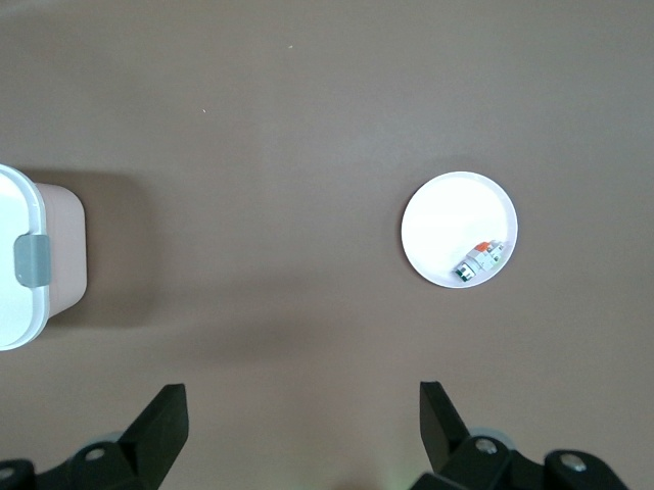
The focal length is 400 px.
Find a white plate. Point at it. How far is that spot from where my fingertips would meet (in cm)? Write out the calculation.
Where the fingertips would meet: at (303, 390), depth: about 16.4 cm
White plate: at (460, 209), depth: about 63.1 cm
Forward = object depth - fingertip depth = 63.1 - 16.4 = 46.7 cm
Right of the fingertips: about 22.0 cm
Down from the fingertips: about -11.9 cm
Distance = sqrt(forward^2 + right^2 + down^2) = sqrt(46.7^2 + 22.0^2 + (-11.9)^2) = 53.0 cm
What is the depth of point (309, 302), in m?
0.652
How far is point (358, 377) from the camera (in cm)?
66.6
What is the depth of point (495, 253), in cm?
61.0
